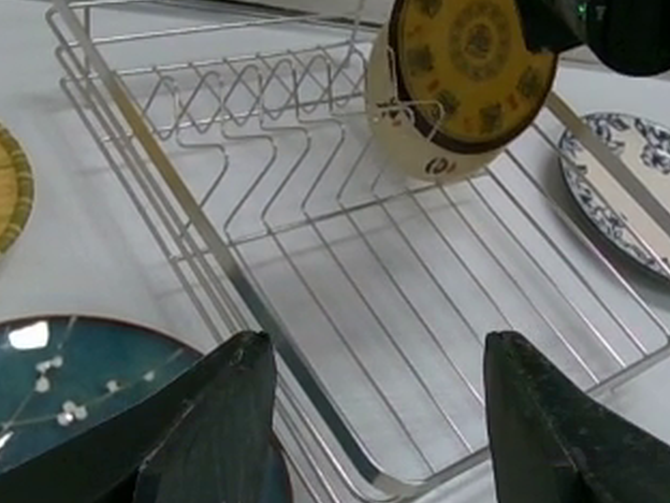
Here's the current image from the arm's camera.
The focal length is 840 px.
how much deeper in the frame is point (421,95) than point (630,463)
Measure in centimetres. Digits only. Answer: 49.2
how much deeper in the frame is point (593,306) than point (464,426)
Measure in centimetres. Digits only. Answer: 10.8
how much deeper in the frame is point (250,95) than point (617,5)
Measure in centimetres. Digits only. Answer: 35.7
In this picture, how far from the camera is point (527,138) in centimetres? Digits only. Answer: 75.6
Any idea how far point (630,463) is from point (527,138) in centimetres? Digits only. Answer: 70.1
